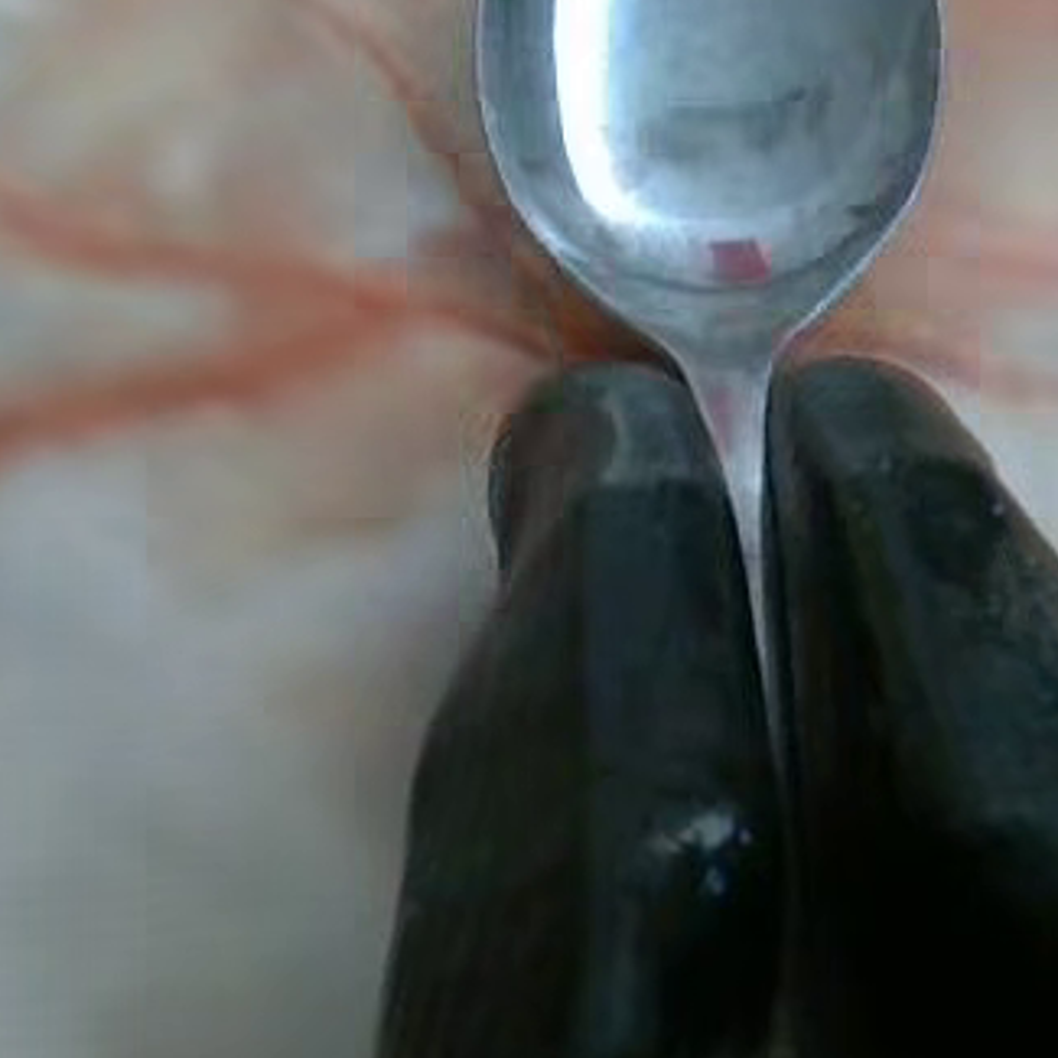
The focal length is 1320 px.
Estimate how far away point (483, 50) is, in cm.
13.3
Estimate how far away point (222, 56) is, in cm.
15.2
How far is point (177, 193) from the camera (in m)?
0.141
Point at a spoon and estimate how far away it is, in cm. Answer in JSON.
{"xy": [714, 11], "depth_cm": 12.7}
